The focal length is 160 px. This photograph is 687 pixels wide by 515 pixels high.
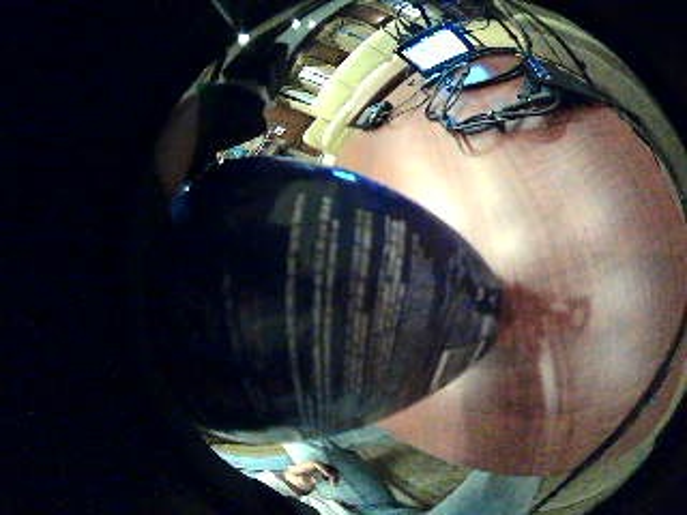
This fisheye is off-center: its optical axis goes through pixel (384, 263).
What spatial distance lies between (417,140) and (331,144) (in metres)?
1.281

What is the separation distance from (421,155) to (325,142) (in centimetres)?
131.6

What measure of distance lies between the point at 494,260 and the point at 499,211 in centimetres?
4.0

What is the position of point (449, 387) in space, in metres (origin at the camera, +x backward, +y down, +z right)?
(-0.113, 0.109, 0.057)

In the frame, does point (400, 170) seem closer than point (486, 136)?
No

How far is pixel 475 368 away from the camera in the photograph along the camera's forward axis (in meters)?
0.102

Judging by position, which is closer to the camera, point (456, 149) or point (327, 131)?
point (456, 149)

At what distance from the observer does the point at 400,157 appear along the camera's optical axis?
8.71 inches

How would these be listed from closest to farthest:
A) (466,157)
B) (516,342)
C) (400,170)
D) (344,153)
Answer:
(516,342) → (466,157) → (400,170) → (344,153)

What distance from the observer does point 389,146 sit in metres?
0.252

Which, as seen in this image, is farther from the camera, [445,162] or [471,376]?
[445,162]

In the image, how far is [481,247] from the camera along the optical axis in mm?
121

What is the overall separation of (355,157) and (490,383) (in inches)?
19.14

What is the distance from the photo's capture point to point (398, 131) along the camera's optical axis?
239 millimetres

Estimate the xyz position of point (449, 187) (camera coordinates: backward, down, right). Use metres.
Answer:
(-0.150, -0.077, 0.067)

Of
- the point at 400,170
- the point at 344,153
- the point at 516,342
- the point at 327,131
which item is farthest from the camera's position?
the point at 327,131

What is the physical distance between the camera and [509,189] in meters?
0.102

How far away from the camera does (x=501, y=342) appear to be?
0.307 ft

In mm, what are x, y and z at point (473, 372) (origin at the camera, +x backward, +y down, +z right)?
(-103, 87, 71)

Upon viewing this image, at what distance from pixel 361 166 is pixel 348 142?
0.239 meters

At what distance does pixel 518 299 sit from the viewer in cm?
9.1

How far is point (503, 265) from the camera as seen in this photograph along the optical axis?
0.343 ft

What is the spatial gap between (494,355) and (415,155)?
24.3 cm
